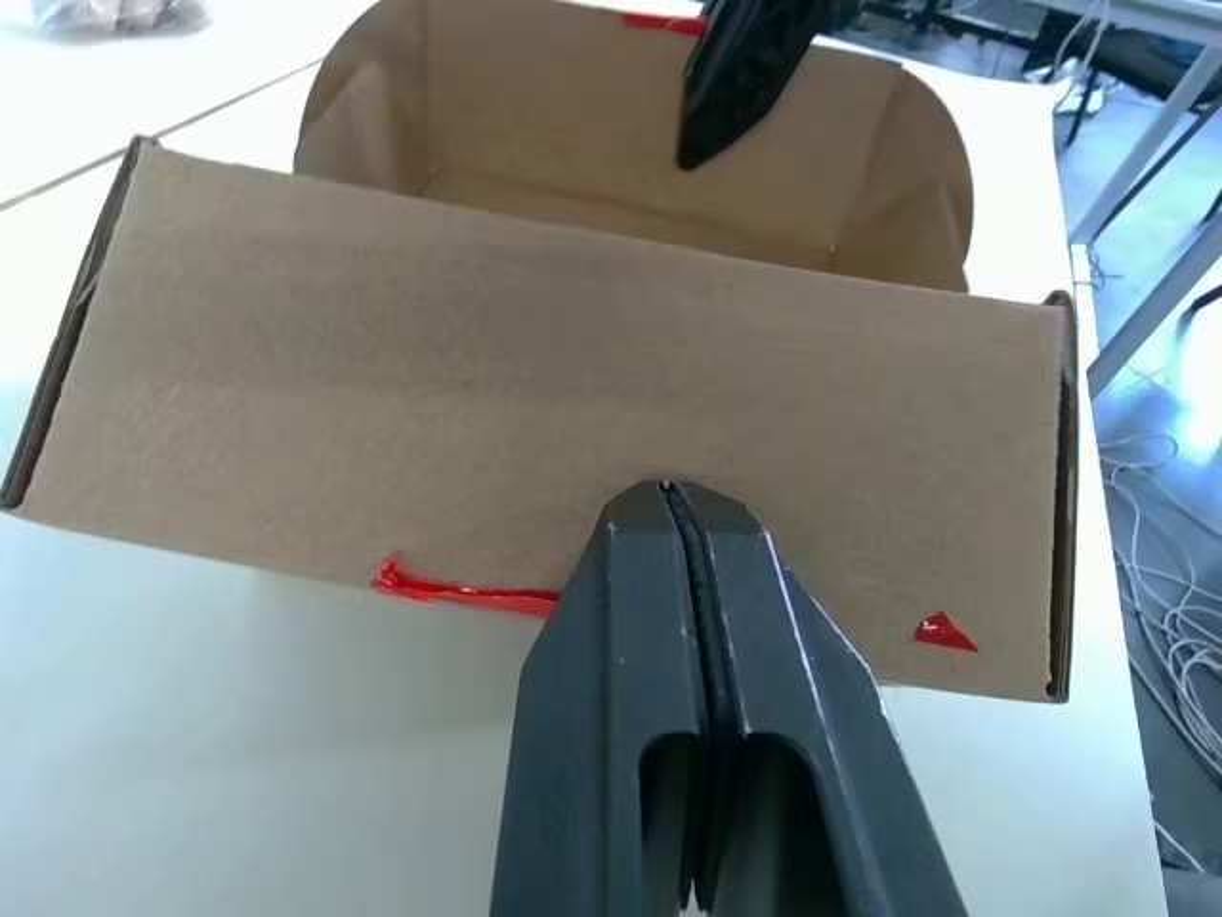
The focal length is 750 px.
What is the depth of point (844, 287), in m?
0.117
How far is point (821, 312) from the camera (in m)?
0.114
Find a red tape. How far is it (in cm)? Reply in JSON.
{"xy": [392, 581], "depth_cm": 10.1}
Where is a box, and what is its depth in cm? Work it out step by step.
Location: (312, 377)
Edge pixels: (98, 229), (1074, 403)
Span in pixels = sqrt((1074 - 98)^2 + (403 - 229)^2) = 991 px
Actual span ≈ 14.8 cm
Distance = focal length * actual span / span in pixels = 750 * 14.8 / 991 = 11.2 cm
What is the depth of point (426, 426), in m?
0.104
